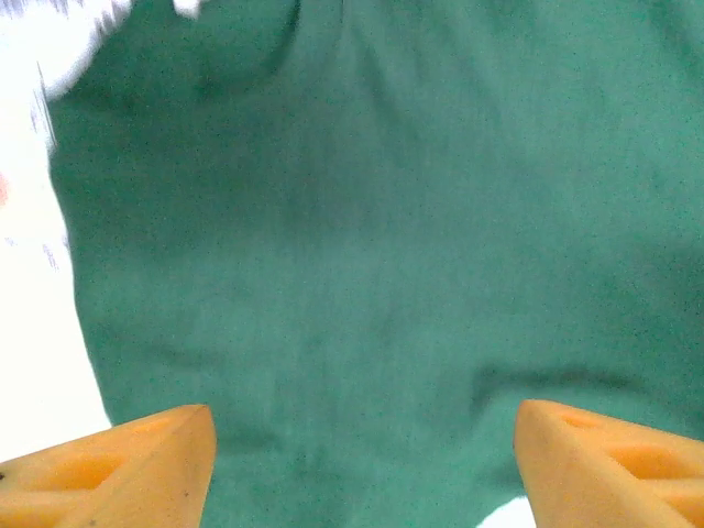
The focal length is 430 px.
Estimate how far from the lens the spot at (391, 74) is.
About 239 mm
what is distance of the spot at (198, 22) to the camera
About 217 mm
what depth is the spot at (581, 278) at
About 260 mm
What is the distance between the camera and the spot at (218, 143)?
About 216 mm
Which one is less deep in the scene, the spot at (648, 349) or the spot at (122, 421)?
The spot at (122, 421)
Range to the spot at (472, 398)?
About 238 mm
I want to know how far the spot at (581, 278) is from the spot at (472, 398).
About 100 mm
What's the length of the vector from the spot at (198, 22) to the spot at (218, 143)?
About 64 mm
